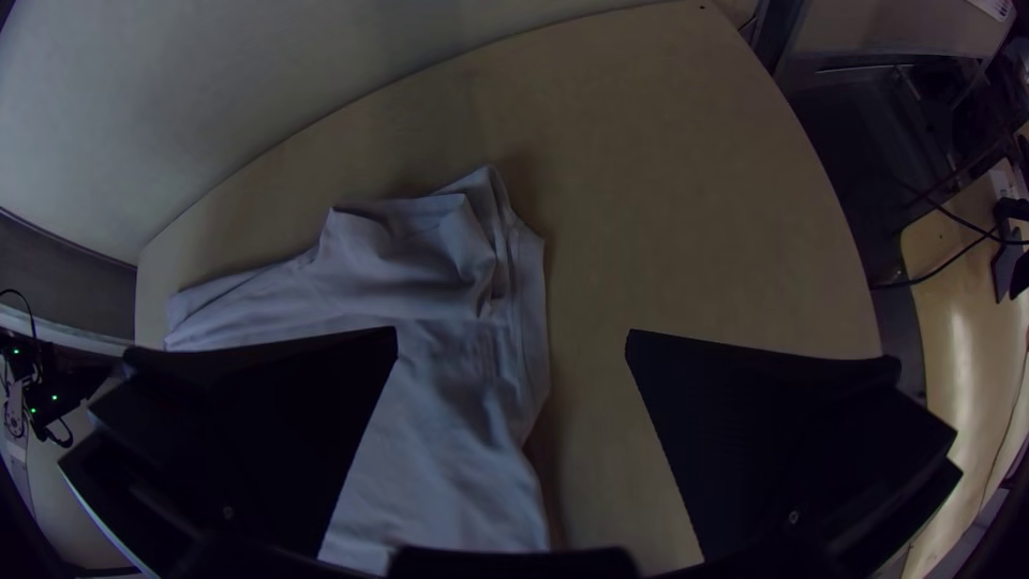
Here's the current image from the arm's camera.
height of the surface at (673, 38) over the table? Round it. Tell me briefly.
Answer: It's 0 cm up.
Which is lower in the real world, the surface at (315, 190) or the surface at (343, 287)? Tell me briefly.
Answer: It's the surface at (315, 190).
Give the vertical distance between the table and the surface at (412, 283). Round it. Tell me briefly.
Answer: Its height is 2 cm.
